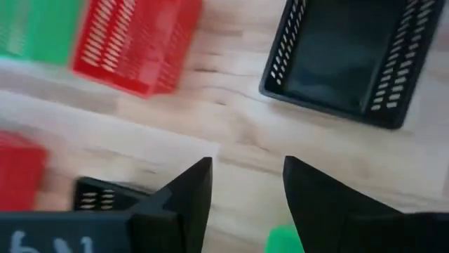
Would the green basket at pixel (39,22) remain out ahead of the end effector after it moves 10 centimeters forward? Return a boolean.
true
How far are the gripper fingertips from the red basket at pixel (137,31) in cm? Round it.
28
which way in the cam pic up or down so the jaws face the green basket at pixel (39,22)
up
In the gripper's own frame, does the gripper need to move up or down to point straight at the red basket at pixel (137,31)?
up
